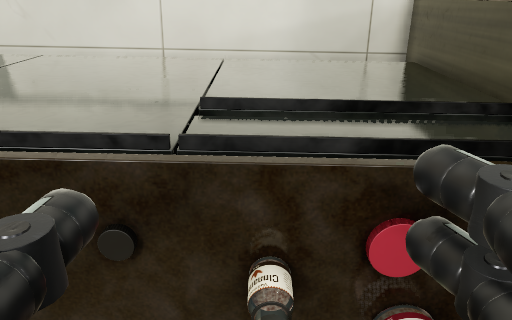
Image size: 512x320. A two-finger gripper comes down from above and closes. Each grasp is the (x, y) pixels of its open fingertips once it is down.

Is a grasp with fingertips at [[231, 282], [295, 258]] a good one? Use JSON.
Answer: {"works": true}

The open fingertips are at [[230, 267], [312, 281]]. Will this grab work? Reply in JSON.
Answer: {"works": true}

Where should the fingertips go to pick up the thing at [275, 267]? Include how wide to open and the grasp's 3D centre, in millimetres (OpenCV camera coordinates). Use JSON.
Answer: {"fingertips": [[242, 273], [298, 274]], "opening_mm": 58, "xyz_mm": [15, 119, 448]}

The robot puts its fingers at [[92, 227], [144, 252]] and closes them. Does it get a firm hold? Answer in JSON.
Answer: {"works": true}

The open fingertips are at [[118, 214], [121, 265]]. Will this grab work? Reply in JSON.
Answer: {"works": true}

